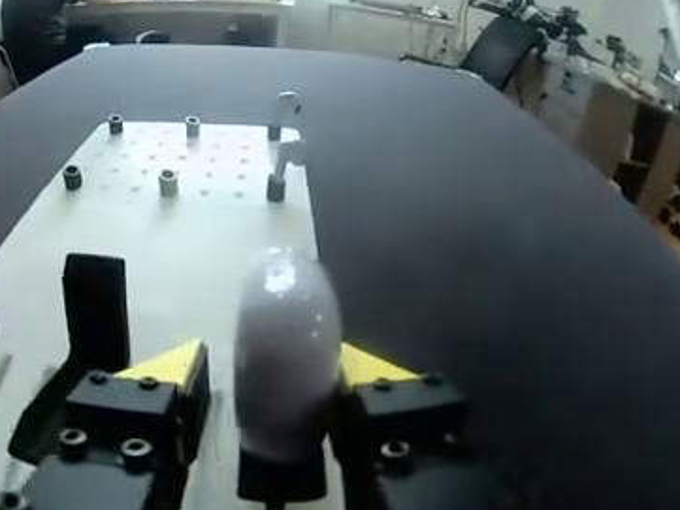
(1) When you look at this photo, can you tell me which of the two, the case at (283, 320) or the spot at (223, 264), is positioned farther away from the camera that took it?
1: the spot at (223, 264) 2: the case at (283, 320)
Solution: 1
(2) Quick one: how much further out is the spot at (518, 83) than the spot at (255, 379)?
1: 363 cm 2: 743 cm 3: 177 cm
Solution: 3
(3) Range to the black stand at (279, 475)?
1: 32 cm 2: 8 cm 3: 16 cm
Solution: 2
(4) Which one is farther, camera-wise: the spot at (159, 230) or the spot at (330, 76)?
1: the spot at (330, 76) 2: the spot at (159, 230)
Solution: 1
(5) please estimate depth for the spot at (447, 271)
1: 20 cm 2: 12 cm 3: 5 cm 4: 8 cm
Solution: 1
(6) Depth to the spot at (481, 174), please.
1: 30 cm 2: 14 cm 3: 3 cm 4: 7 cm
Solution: 1
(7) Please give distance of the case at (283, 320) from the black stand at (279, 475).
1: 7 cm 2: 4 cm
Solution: 2
